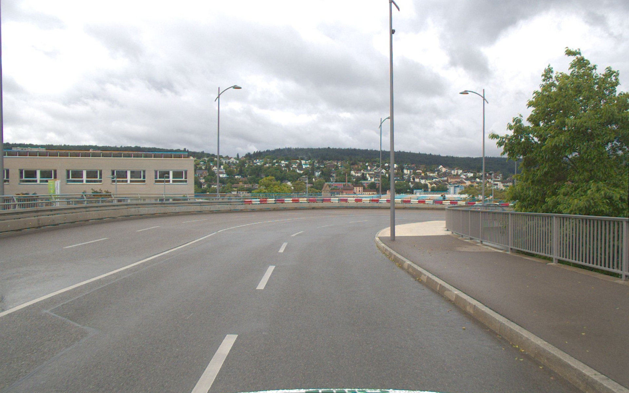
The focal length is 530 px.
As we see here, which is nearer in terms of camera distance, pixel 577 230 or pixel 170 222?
pixel 577 230

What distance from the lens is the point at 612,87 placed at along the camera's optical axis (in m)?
13.8

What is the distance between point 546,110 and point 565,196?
224 centimetres

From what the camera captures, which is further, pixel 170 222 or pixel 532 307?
pixel 170 222

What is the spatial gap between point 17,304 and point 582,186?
39.2ft

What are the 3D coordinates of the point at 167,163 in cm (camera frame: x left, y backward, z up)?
(1899, -6603, 348)

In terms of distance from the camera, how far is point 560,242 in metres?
11.1

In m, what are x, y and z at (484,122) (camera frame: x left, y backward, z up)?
(-11.23, -36.17, 4.62)

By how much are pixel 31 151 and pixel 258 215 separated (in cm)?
4105

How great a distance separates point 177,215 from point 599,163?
24507 mm

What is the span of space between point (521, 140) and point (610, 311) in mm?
7995

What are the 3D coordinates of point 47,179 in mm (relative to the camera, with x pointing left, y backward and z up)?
(32235, -62556, 1570)

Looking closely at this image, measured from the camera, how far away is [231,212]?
37.9 metres

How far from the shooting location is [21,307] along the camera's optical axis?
7.00 meters

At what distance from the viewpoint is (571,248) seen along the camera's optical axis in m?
10.6

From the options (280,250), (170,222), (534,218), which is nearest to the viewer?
(534,218)

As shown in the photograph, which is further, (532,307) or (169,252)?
(169,252)

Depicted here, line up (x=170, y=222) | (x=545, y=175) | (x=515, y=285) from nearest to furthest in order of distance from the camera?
1. (x=515, y=285)
2. (x=545, y=175)
3. (x=170, y=222)

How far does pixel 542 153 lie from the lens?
44.7 feet

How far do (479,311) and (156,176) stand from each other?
63.2 m

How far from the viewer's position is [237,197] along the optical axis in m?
39.2

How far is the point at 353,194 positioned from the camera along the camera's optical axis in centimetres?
5037

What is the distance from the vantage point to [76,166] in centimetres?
6322
